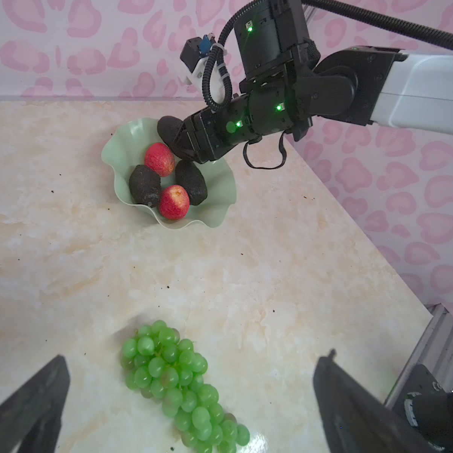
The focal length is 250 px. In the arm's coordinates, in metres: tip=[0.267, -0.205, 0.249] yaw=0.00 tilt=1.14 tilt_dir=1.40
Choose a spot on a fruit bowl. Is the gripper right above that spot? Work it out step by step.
Fruit bowl: at (124, 150)
Going straight down, the gripper lands at: (107, 410)
Offset right in the picture ≈ -0.040 m (measured in the arm's xy plane; from this camera angle, the point appears right of the landing spot)
Offset up in the picture ≈ 0.325 m
Picture right, in the arm's axes = (cos(yaw), sin(yaw)) = (cos(0.00), sin(0.00)) = (1.000, 0.000)
Picture up, in the arm's axes = (-sin(yaw), cos(yaw)) = (0.000, 1.000)
Move = offset right × picture right + offset up × picture up = -0.040 × (1.000, 0.000) + 0.325 × (0.000, 1.000) = (-0.040, 0.325) m
New position = tip + move = (0.267, -0.205) + (-0.040, 0.325) = (0.227, 0.120) m
Distance to move = √((-0.040)² + 0.325²) = 0.327 m
Lined up (within 0.02 m)? 0.327 ≥ 0.02, so no
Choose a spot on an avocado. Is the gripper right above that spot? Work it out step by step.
Avocado: at (189, 178)
Going straight down, the gripper lands at: (107, 410)
Offset right in the picture ≈ 0.075 m
Offset up in the picture ≈ 0.311 m
Picture right, in the arm's axes = (cos(yaw), sin(yaw)) = (cos(0.00), sin(0.00)) = (1.000, 0.000)
Picture up, in the arm's axes = (-sin(yaw), cos(yaw)) = (0.000, 1.000)
Move = offset right × picture right + offset up × picture up = 0.075 × (1.000, 0.000) + 0.311 × (0.000, 1.000) = (0.075, 0.311) m
New position = tip + move = (0.267, -0.205) + (0.075, 0.311) = (0.342, 0.106) m
Distance to move = √(0.075² + 0.311²) = 0.320 m
Lined up (within 0.02 m)? 0.320 ≥ 0.02, so no
